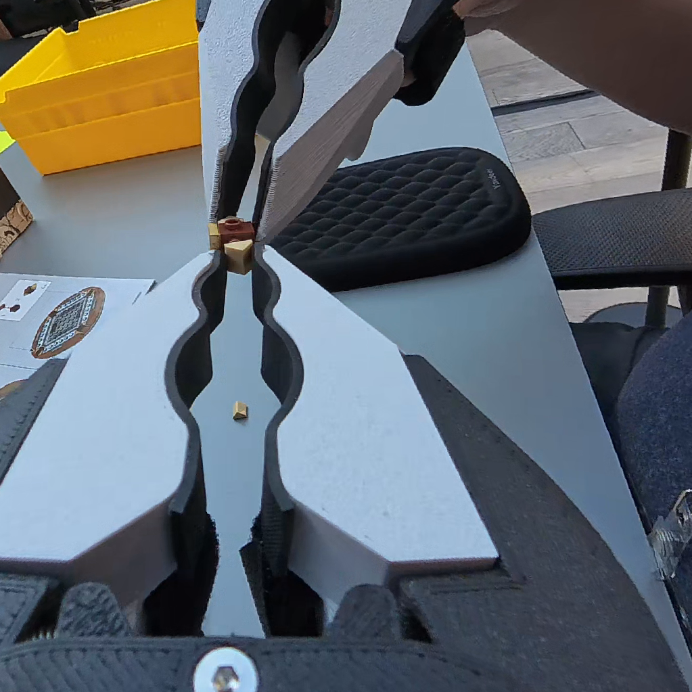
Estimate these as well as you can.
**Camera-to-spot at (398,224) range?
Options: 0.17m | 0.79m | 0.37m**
0.37m

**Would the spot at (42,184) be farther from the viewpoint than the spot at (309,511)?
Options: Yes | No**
Yes

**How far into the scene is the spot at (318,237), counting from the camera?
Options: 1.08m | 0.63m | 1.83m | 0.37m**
0.37m

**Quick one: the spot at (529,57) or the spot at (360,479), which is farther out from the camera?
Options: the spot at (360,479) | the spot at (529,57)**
the spot at (529,57)

